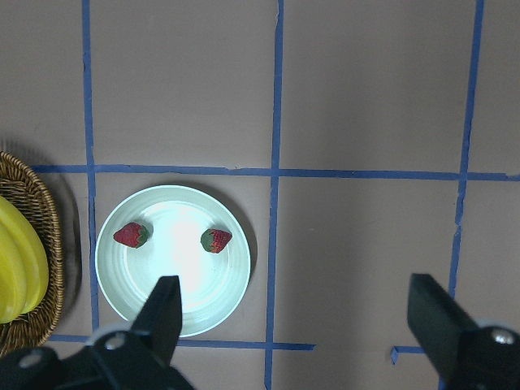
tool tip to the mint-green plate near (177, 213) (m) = 0.355
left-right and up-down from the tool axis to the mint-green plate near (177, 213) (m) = 0.134 left; 0.055 down
